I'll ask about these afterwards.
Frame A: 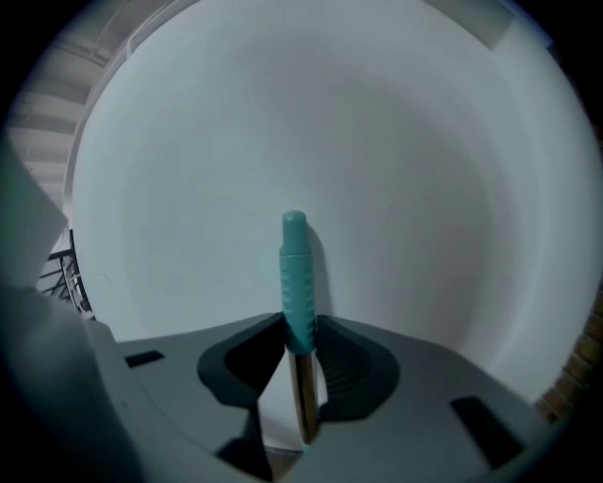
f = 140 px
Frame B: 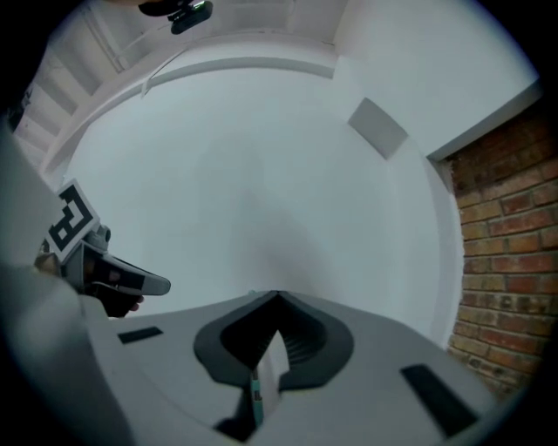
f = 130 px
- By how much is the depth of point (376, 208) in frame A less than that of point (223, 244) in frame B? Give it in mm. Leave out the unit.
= 233
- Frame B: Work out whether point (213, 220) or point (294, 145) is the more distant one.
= point (294, 145)
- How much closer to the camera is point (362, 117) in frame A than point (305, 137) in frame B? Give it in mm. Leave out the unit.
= 313
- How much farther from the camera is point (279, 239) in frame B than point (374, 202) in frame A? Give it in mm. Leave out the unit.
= 248
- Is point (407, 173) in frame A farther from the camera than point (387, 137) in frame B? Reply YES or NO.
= NO
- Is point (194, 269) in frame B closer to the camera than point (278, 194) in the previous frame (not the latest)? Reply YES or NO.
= NO
